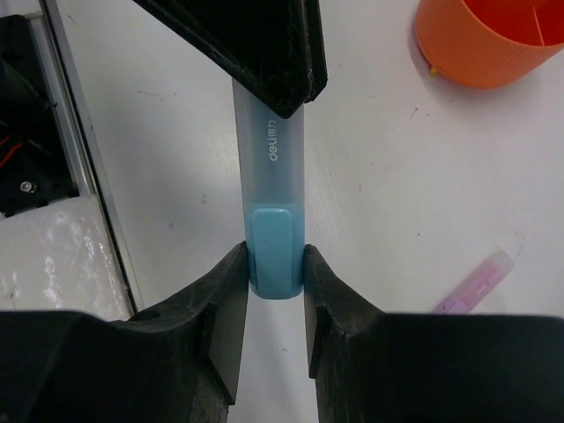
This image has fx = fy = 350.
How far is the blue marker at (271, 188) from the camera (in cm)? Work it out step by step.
Physical size: about 2.3 cm
Opposite edges: (242, 191), (303, 185)
Size in pixels = sqrt((303 - 242)^2 + (191 - 185)^2) = 61 px
Depth = focal length * physical size / size in pixels = 350 * 2.3 / 61 = 13.2 cm
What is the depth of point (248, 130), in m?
0.12
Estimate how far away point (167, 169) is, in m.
0.35
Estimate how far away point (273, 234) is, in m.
0.13
